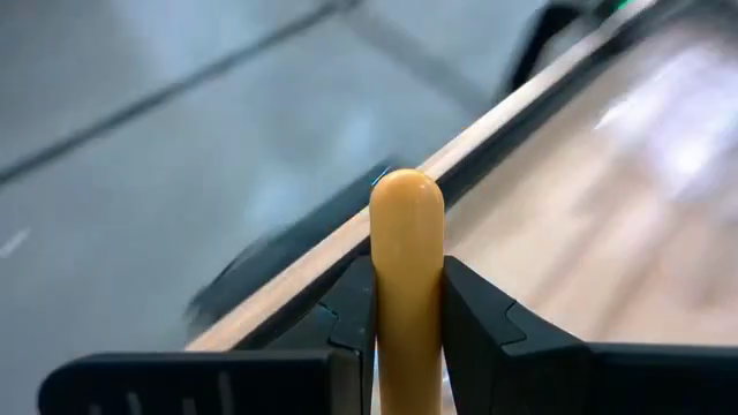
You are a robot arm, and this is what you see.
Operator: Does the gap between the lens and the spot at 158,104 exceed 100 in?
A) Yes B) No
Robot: B
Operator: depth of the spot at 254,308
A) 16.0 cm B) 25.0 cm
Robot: B
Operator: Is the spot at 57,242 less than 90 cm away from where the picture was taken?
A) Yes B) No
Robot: B
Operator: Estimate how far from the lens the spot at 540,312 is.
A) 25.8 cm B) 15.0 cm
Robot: A
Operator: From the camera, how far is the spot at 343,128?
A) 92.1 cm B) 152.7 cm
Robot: B
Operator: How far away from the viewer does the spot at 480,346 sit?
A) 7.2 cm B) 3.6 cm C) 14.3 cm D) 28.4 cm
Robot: A
